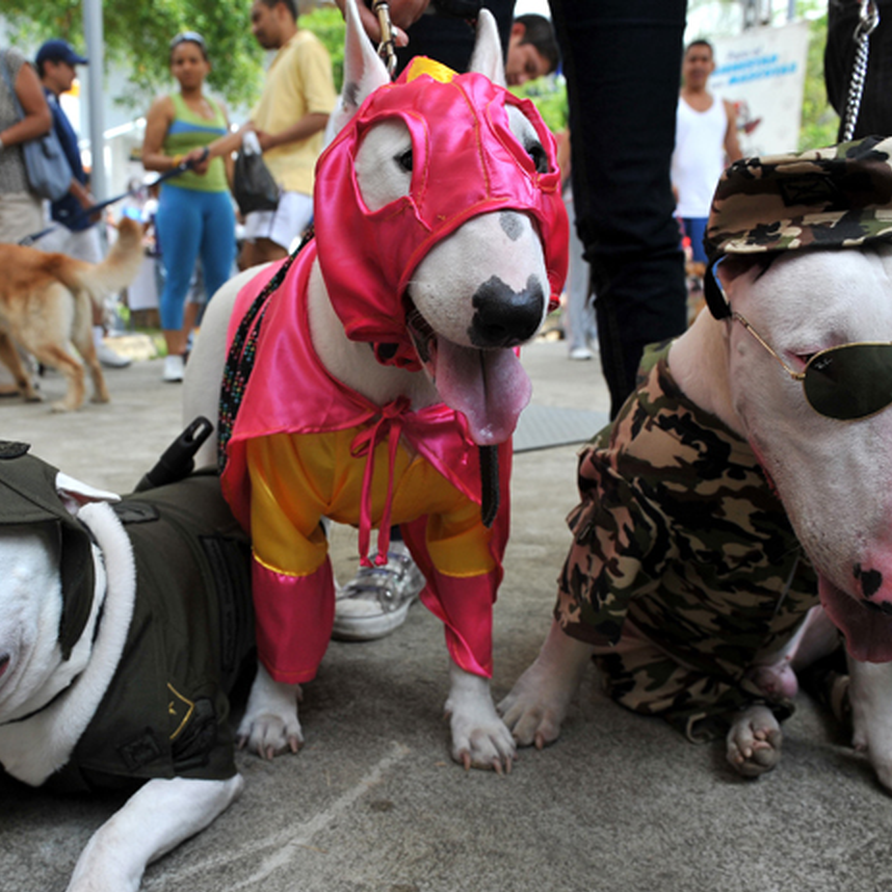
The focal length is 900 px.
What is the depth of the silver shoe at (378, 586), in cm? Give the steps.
Edges: (332, 635), (418, 567)
True size across the view ≈ 27.0 cm
Size in the image = sqrt((418 - 332)^2 + (635 - 567)^2) = 110 px
Depth = focal length * true size / size in the image = 900 * 27.0 / 110 = 220.9 cm
